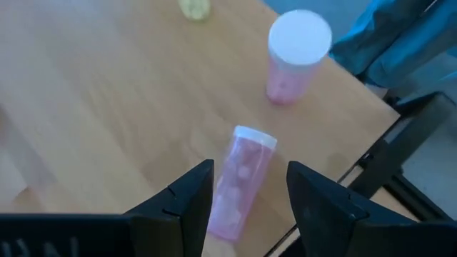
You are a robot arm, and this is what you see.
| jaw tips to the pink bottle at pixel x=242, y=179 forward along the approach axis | 1.1 inches. |
